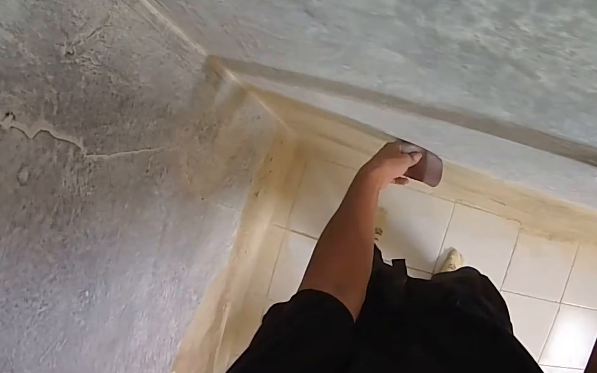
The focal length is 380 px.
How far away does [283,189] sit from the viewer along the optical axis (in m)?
1.440

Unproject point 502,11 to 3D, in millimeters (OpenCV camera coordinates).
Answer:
(101, -92, 159)

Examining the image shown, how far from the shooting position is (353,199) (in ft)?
1.846

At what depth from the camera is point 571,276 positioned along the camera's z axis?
1.256 meters

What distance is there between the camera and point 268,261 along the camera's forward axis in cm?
150.8

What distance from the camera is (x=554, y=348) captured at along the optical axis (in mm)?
1280

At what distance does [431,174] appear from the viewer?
0.679m

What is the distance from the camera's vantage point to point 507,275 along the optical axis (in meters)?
1.359

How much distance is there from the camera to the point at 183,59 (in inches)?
20.83

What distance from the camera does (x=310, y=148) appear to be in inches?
57.54

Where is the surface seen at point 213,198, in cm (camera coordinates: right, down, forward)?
(-20.3, 2.9, 87.9)
